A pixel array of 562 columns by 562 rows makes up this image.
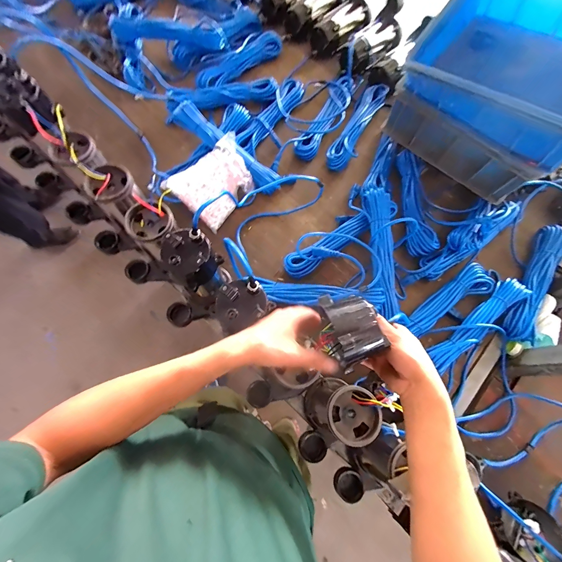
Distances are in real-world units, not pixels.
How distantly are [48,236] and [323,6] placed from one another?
167.1 centimetres

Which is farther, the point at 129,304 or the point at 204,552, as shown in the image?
the point at 129,304

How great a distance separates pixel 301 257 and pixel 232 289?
0.279 metres

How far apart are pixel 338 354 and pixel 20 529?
35.2cm

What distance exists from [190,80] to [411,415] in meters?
1.147

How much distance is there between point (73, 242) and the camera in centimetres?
155.3

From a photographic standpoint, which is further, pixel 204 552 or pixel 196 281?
pixel 196 281

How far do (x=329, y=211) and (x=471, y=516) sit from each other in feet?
2.250

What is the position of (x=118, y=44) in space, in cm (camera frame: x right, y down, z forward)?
(-54.6, -79.3, 92.0)

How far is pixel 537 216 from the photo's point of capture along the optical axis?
32.82 inches

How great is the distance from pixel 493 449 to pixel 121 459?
75.1cm

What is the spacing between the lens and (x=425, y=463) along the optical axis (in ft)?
1.022

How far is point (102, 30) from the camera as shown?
1.042 meters

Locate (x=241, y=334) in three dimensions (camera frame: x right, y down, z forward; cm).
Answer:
(-5.4, 7.4, 37.8)

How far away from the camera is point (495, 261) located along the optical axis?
2.605ft

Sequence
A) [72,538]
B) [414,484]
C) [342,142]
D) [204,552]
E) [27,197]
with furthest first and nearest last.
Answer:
[27,197] → [342,142] → [414,484] → [204,552] → [72,538]

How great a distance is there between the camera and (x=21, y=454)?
0.907 feet

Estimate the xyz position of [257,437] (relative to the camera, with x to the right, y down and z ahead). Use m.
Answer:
(-0.042, 0.276, 0.482)

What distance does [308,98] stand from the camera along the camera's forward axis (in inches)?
37.02

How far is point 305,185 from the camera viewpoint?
2.651ft

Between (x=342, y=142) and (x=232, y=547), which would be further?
(x=342, y=142)

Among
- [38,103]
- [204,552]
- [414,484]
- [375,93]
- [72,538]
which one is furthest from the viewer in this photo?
[375,93]

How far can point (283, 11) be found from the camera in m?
1.033
